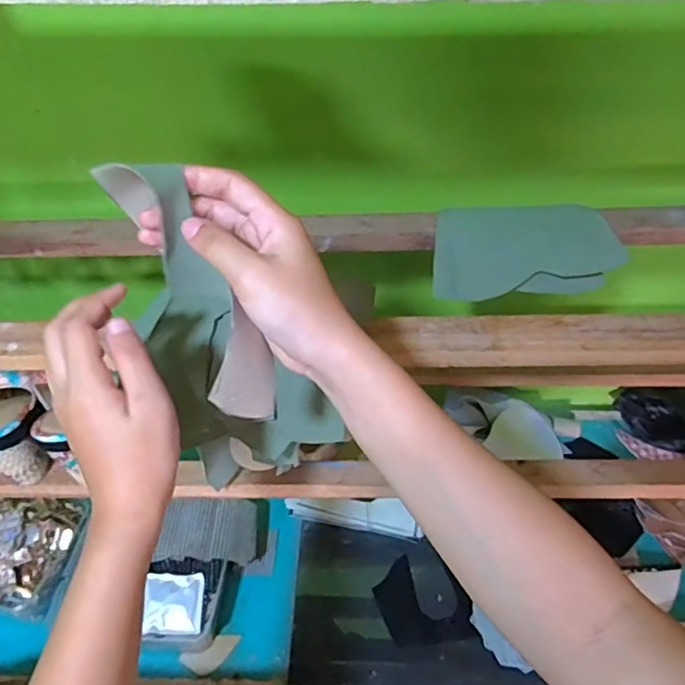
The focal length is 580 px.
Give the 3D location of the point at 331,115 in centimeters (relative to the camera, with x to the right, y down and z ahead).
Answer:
(-1.3, -27.1, 69.0)

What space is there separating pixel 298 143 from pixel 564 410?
62.1 cm

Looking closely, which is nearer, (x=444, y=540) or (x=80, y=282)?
(x=444, y=540)

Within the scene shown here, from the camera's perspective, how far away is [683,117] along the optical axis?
28.40 inches

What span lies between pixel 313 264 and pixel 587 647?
0.233 m

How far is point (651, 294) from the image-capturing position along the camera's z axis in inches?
33.73

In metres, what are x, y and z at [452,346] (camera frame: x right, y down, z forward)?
(0.087, 0.003, 0.457)

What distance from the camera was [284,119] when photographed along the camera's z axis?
0.687 m

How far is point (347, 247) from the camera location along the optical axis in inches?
22.67

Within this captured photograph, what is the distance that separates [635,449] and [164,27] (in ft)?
2.898

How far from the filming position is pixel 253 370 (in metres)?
0.327

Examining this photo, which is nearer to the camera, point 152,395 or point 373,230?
point 152,395

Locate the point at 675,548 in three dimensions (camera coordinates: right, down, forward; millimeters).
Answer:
(456, 282, 794)

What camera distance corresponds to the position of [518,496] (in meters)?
0.309

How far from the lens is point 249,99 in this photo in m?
0.667

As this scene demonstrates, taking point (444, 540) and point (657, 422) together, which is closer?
point (444, 540)

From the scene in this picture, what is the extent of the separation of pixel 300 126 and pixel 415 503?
1.706 feet

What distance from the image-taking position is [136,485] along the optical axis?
30.1 cm

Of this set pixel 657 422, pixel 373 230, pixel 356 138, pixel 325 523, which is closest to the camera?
pixel 373 230

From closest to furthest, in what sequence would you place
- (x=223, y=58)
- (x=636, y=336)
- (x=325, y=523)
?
(x=636, y=336) < (x=223, y=58) < (x=325, y=523)

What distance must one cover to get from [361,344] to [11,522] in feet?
2.228

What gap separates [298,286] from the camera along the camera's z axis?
0.290 metres

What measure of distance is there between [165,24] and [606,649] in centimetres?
67.8
